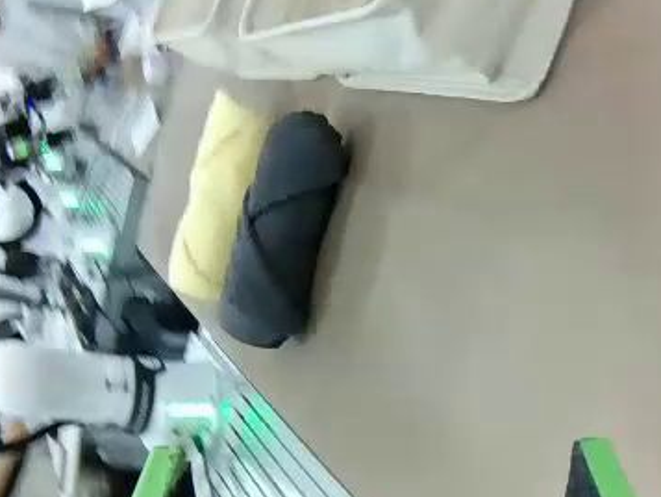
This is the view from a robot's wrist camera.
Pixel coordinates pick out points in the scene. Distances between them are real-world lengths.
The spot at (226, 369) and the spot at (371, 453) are 62 cm apart.
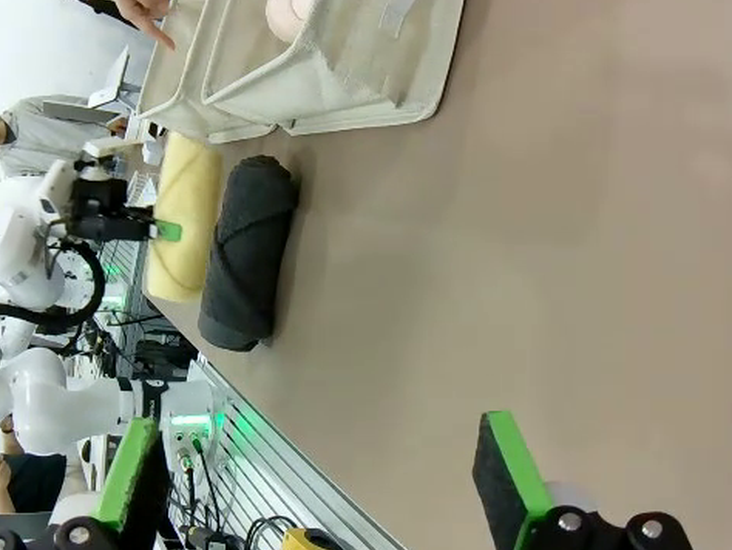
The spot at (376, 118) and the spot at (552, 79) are 18 cm apart.
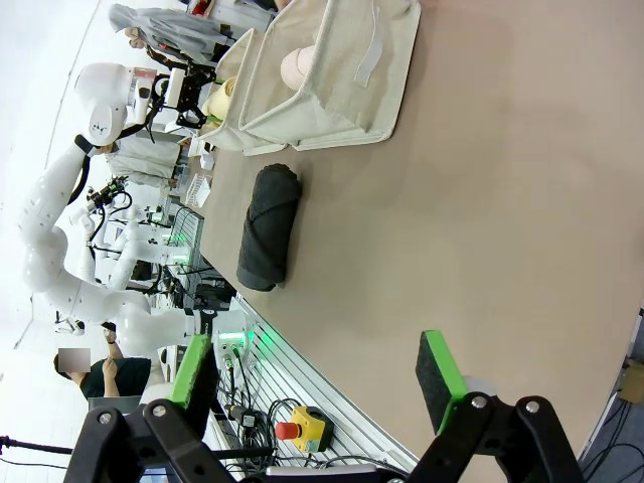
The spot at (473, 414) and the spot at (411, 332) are 28 cm apart.
